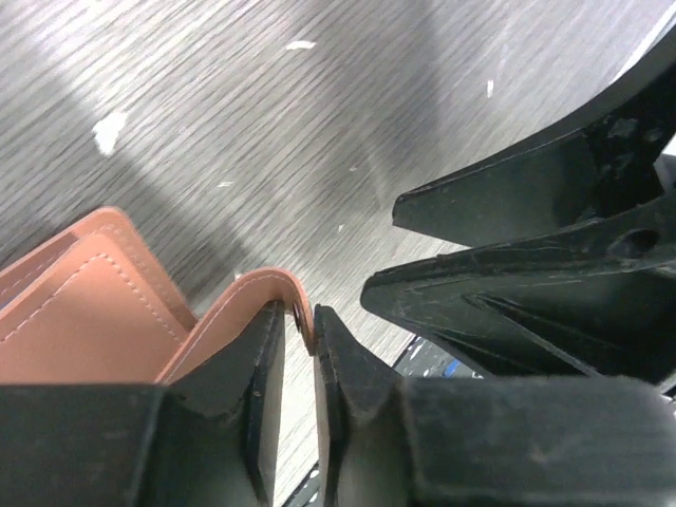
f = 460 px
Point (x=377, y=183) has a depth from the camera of 19 cm.
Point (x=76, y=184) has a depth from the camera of 11 cm.
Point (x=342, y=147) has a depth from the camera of 17 cm.
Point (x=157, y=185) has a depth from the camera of 12 cm.
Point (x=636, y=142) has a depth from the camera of 15 cm.
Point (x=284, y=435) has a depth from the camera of 21 cm.
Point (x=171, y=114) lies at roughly 12 cm from the camera.
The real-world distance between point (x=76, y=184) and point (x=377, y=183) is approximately 12 cm.
